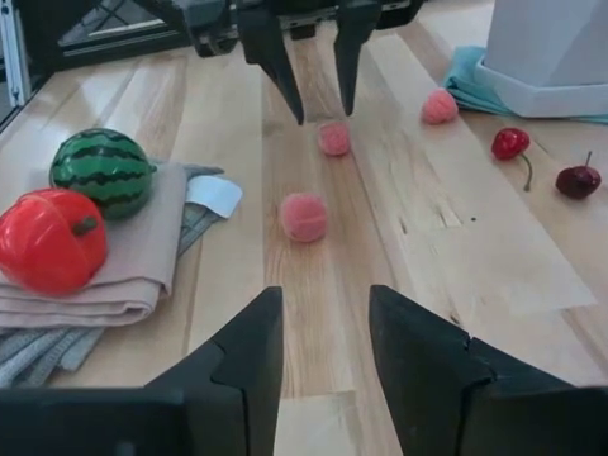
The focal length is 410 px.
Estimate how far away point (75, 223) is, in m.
0.225
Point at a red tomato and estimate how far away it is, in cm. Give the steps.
Location: (48, 234)
Edge pixels: (12, 280), (91, 202)
Apparent size = sqrt((91 - 12)^2 + (280 - 202)^2) = 111 px
Physical size ≈ 5.8 cm
Distance from the camera = focal length * physical size / apparent size = 410 * 5.8 / 111 = 21.4 cm
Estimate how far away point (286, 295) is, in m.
0.246
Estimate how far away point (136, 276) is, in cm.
23.4
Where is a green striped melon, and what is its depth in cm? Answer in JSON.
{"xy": [101, 166], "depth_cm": 25.0}
